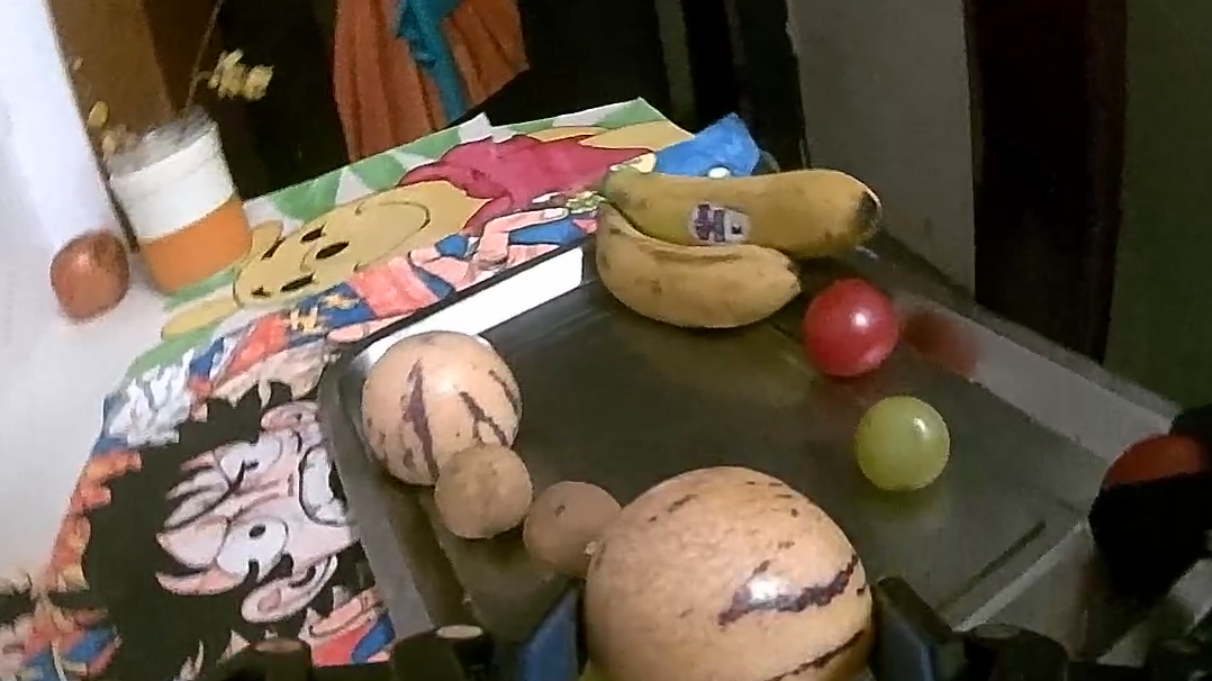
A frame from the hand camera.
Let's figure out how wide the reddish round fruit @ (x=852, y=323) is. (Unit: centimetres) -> 3.3 centimetres
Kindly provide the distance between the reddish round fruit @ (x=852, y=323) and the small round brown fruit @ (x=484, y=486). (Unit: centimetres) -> 12.6 centimetres
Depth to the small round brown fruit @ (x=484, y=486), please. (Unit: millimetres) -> 235 millimetres
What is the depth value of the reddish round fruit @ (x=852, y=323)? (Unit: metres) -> 0.268 metres
